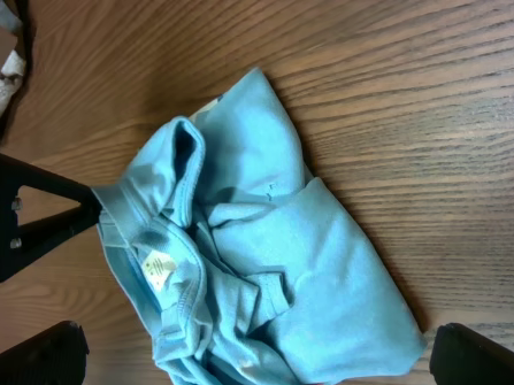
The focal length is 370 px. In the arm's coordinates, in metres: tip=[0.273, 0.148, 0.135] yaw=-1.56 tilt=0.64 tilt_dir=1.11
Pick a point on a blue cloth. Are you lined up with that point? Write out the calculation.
Blue cloth: at (245, 263)
Going straight down, the gripper lands at: (401, 234)
Offset right in the image: about -0.085 m
Offset up in the image: about -0.024 m
Image right, in the arm's axes = (cos(yaw), sin(yaw)) = (cos(-1.56), sin(-1.56)) = (0.011, -1.000)
Image up, in the arm's axes = (-sin(yaw), cos(yaw)) = (1.000, 0.011)
Move = offset right * image right + offset up * image up = -0.085 * (0.011, -1.000) + (-0.024) * (1.000, 0.011) = (-0.025, 0.085) m
New position = tip + move = (0.273, 0.148) + (-0.025, 0.085) = (0.248, 0.233) m
Distance to move = sqrt((-0.025)^2 + 0.085^2) = 0.089 m
Lined up (within 0.02 m)? 0.089 >= 0.02, so no
